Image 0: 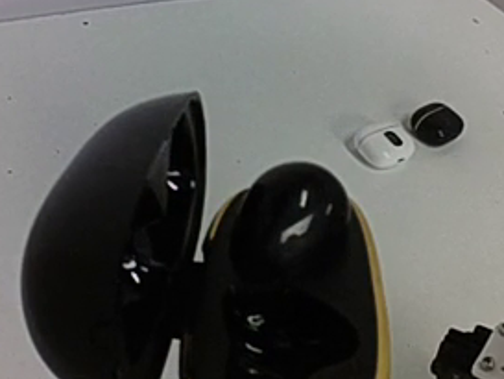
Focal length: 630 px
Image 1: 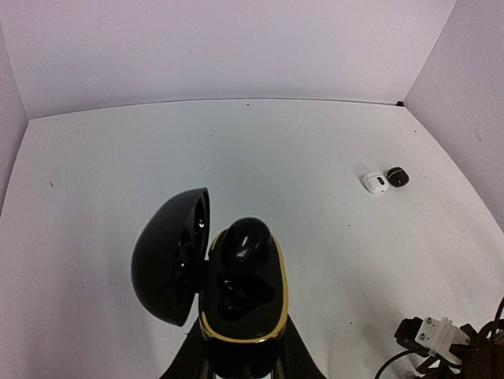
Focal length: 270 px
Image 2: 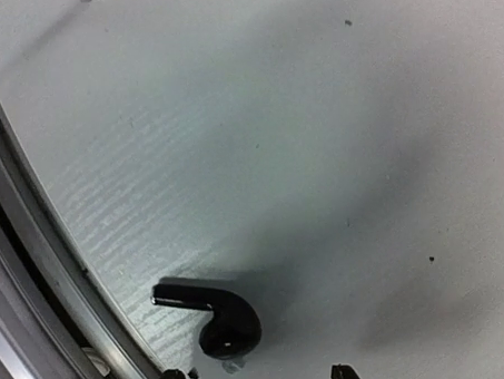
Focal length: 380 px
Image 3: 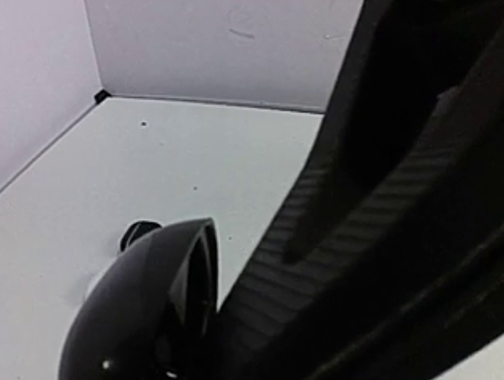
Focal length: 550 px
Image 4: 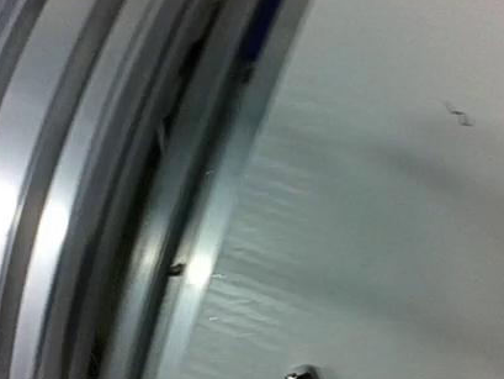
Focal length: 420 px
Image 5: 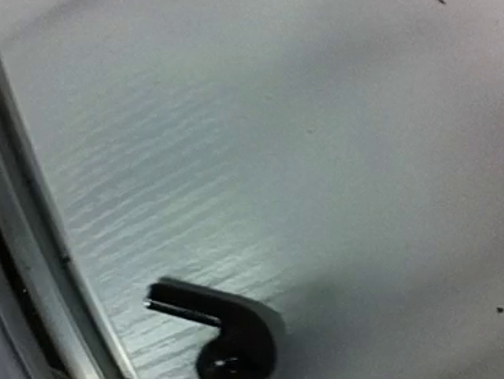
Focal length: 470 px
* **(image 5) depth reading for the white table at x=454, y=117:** 9.4 cm
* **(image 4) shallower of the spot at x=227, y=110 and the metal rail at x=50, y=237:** the metal rail at x=50, y=237
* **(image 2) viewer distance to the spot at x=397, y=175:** 9.8 cm
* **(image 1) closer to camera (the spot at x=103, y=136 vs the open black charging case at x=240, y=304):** the open black charging case at x=240, y=304
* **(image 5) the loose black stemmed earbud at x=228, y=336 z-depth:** 9.7 cm
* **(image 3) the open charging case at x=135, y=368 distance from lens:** 6.0 cm
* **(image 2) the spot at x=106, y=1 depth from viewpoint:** 10.2 cm
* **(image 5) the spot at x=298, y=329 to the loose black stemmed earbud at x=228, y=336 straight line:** 1.5 cm
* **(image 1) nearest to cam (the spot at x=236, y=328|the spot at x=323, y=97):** the spot at x=236, y=328
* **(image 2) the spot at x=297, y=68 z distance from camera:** 9.9 cm
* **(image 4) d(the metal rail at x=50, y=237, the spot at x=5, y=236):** 1.6 cm
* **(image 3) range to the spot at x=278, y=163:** 75.1 cm
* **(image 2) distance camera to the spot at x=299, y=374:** 10.2 cm
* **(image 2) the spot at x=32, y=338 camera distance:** 10.4 cm
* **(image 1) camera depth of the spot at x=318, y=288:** 34.0 cm
